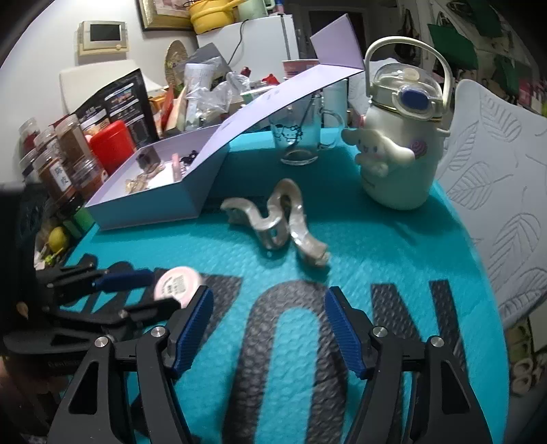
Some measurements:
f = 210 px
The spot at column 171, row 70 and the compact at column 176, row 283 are 0.79 m apart.
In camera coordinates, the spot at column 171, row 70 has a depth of 0.54 m.
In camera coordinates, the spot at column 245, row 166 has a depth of 0.34 m.
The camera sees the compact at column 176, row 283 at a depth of 0.17 m.
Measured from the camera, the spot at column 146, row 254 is 0.23 m away.
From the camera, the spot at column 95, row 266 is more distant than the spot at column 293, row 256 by 0.04 m.
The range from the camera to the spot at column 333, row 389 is 0.11 m.
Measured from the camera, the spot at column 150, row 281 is 0.18 m away.
